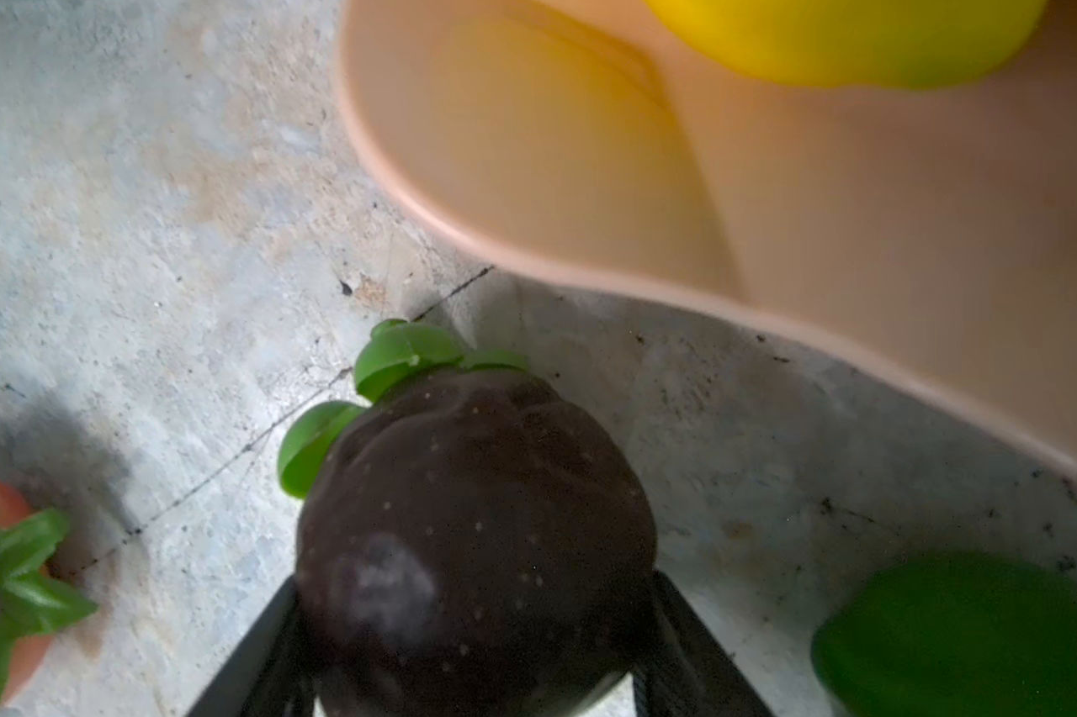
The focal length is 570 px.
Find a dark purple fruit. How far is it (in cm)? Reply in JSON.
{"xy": [475, 524], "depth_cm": 7.4}
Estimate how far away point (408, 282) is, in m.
0.13
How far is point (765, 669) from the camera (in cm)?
11.4
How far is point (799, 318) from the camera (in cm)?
6.6
